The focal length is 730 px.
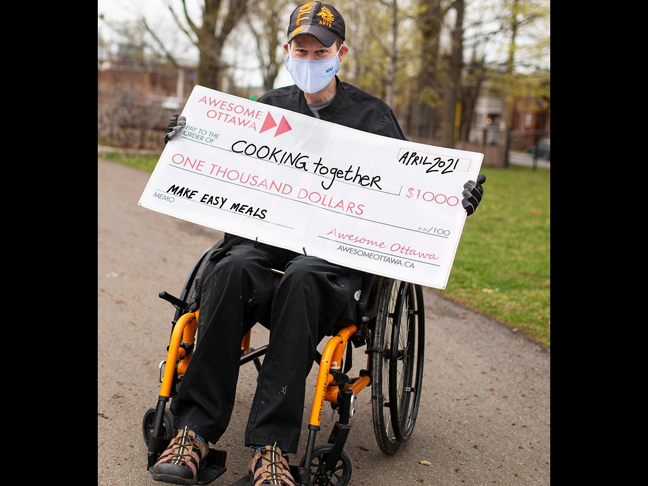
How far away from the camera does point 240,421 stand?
3.76m

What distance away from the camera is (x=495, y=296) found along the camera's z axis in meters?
6.76

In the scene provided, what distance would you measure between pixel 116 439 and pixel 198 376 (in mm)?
830

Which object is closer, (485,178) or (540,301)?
(485,178)

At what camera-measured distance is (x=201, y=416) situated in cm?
287

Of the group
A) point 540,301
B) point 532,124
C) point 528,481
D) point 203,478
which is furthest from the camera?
point 532,124

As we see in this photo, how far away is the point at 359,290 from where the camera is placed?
3.16m

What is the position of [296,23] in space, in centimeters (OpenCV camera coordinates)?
(-13, -105, 347)

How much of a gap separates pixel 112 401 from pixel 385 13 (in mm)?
15419

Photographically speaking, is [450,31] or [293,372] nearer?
[293,372]

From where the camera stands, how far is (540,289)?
7.13 metres

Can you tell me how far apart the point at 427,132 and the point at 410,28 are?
13417 mm

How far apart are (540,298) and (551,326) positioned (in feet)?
9.42

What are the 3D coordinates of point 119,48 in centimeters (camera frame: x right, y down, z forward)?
(-1024, -975, 3635)

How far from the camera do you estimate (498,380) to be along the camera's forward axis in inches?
182

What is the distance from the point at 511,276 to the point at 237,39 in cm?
1914

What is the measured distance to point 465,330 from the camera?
5687 mm

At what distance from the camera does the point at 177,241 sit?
827 cm

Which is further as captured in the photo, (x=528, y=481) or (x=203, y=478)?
(x=528, y=481)

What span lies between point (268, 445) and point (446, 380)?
208 centimetres

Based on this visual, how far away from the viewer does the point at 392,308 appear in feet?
13.4

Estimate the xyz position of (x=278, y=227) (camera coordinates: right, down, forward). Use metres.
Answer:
(-0.21, -0.07, 3.34)

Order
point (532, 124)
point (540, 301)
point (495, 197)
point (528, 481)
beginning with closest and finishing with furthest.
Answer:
1. point (528, 481)
2. point (540, 301)
3. point (495, 197)
4. point (532, 124)
